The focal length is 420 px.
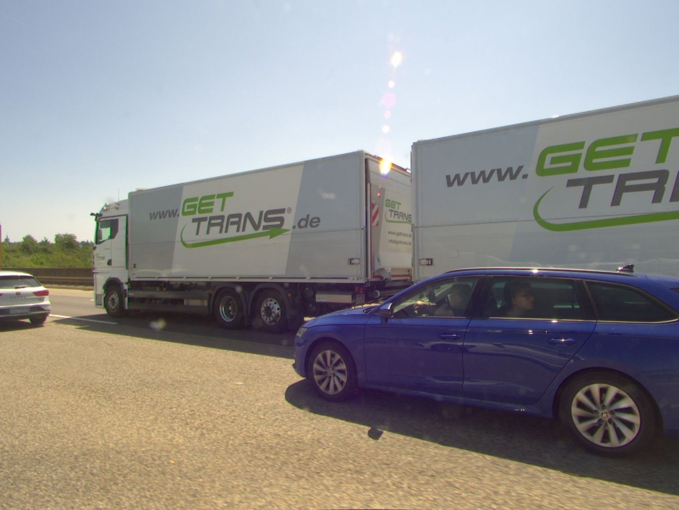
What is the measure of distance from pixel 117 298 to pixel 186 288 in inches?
95.9

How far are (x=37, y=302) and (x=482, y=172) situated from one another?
11.3m

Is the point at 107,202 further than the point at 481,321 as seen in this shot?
Yes

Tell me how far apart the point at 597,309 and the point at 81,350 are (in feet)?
27.3

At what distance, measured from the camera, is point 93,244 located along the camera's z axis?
45.4 ft

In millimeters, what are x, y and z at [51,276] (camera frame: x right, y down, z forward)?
(-22527, 1618, 34237)

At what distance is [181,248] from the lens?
11283mm

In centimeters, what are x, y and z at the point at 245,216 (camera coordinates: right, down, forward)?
(-221, -86, 1000)

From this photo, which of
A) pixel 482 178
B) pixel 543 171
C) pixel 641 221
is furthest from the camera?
pixel 482 178

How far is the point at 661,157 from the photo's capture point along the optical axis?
5.36 metres

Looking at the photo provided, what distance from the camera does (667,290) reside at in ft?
10.3

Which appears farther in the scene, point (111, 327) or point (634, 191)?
point (111, 327)

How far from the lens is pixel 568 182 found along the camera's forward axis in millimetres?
6001

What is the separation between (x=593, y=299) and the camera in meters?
3.33

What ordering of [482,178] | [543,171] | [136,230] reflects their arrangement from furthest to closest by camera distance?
1. [136,230]
2. [482,178]
3. [543,171]

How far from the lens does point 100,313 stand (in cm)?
1393

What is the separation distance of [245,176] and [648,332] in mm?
8651

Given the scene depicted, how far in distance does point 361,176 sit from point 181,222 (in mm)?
5570

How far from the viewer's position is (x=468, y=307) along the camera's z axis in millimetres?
4183

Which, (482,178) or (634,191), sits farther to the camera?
(482,178)

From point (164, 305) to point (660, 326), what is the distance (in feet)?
37.3

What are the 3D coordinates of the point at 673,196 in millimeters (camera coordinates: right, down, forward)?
(4434, -745, 5263)

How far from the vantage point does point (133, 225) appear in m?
12.6
